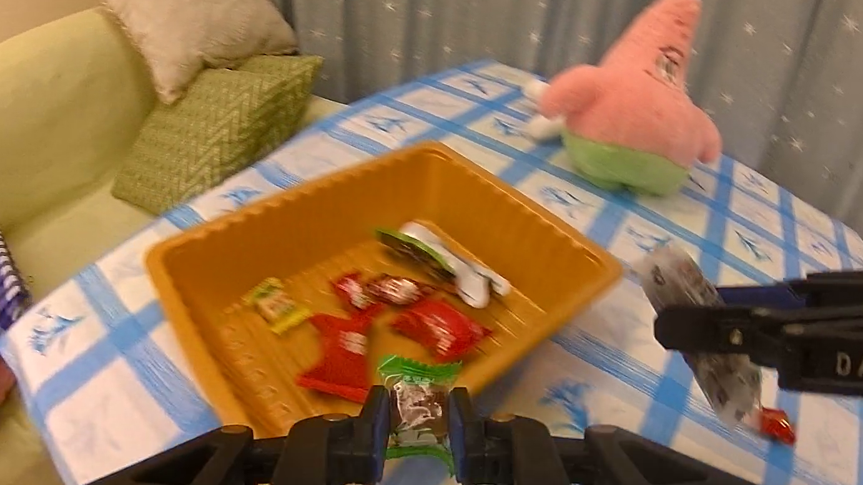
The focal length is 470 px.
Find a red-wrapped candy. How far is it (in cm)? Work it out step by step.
Pixel: (393, 289)
Edge pixels: (365, 285), (428, 295)
Size in pixels = sqrt((428 - 365)^2 + (295 - 285)^2) = 64 px
Physical size: about 4.9 cm
Depth = focal length * physical size / size in pixels = 470 * 4.9 / 64 = 36.0 cm
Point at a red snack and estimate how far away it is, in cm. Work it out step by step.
Pixel: (431, 323)
Edge pixels: (427, 348), (455, 307)
Size in pixels = sqrt((455 - 427)^2 + (348 - 307)^2) = 50 px
Physical size: about 3.4 cm
Depth = focal length * physical size / size in pixels = 470 * 3.4 / 50 = 32.0 cm
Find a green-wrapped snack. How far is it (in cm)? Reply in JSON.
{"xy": [418, 388], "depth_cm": 14.6}
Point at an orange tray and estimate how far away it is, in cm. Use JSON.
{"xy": [306, 236], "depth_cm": 36.5}
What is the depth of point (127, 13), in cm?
80.8
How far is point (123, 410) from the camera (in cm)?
26.8
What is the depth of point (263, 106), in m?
0.88
